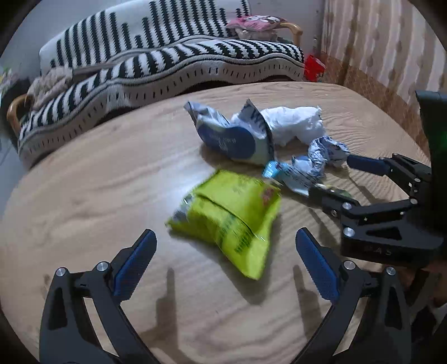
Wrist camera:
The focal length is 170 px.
* **the striped sofa near [168, 61] depth:** 53 cm
* **nearest pick (the point at [291, 156], the green packet near [229, 218]):** the green packet near [229, 218]
* **front-most of the point at [248, 232], the point at [186, 182]:** the point at [248, 232]
* **the point at [319, 220] distance from viewpoint:** 15 cm
* **the wooden table near [84, 196] distance to camera:** 17 cm
* **the point at [345, 180] observed depth:** 18 cm
* **the point at [357, 228] or the point at [181, 193] in front:** the point at [357, 228]
